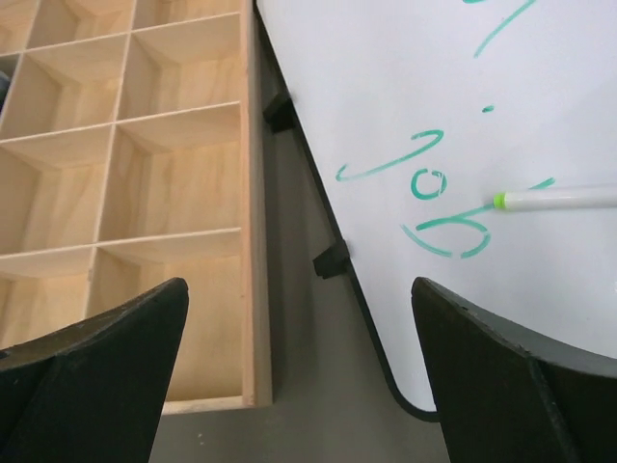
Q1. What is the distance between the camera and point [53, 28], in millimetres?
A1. 402

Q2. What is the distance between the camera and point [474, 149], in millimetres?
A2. 210

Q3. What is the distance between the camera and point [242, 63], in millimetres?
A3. 315

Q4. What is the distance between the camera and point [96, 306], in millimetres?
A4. 257

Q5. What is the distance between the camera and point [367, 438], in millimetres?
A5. 239

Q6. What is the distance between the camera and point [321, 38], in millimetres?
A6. 310

